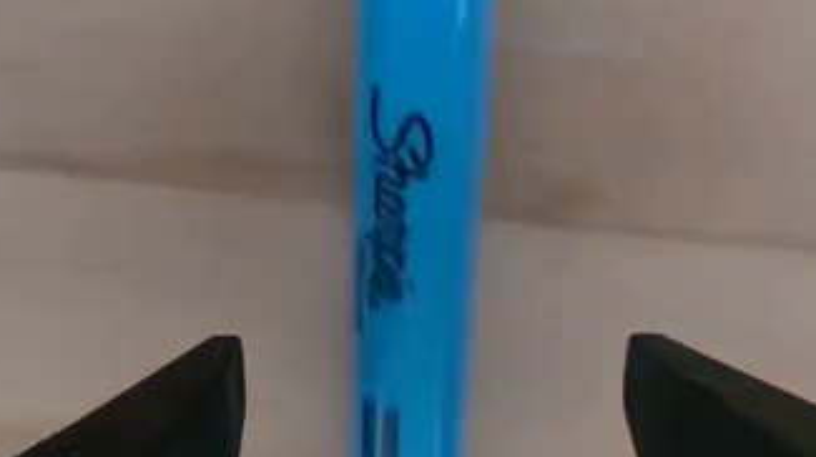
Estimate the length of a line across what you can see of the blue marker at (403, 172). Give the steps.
Real span ~ 1.6 cm
Edges: (356, 172), (481, 173)
Apparent span = sqrt((481 - 356)**2 + (173 - 172)**2) = 125 px
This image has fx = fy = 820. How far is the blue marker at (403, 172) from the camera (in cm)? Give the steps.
Depth = focal length * real span / apparent span = 820 * 1.6 / 125 = 10.5 cm
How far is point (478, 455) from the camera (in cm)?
14.3
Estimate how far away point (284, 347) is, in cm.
13.2
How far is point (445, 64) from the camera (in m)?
0.098
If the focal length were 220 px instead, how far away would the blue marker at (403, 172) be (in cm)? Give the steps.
Depth = focal length * real span / apparent span = 220 * 1.6 / 125 = 2.8 cm
